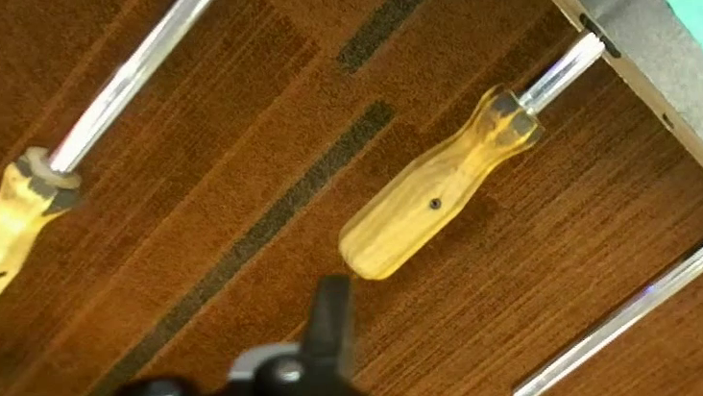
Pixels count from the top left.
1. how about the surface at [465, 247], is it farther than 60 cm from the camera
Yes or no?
yes
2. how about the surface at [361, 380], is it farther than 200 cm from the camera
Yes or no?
no
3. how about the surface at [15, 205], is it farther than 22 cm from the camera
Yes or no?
yes
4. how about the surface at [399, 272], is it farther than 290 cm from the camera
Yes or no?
no
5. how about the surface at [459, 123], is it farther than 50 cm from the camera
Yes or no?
yes
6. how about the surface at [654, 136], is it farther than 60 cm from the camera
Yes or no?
yes
